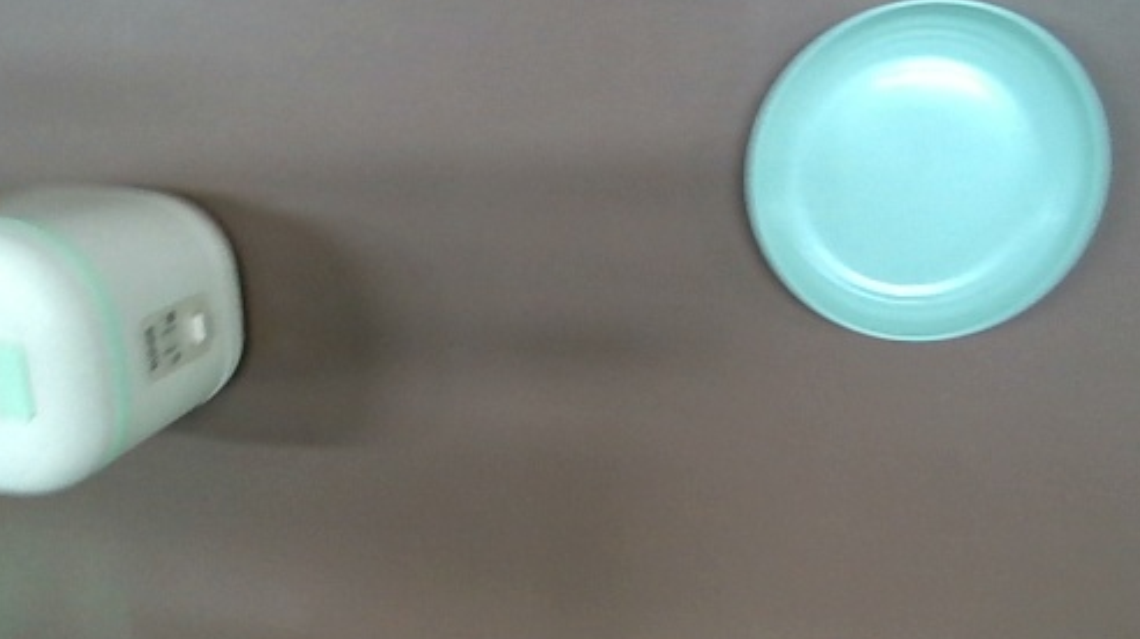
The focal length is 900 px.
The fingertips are 44 centimetres off the table.
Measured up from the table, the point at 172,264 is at 8 centimetres.
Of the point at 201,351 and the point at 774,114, the point at 201,351 is higher.
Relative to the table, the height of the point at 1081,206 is 2 centimetres.
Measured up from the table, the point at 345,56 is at 0 centimetres.
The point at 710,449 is 0 centimetres above the table.
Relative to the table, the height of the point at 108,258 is 13 centimetres.
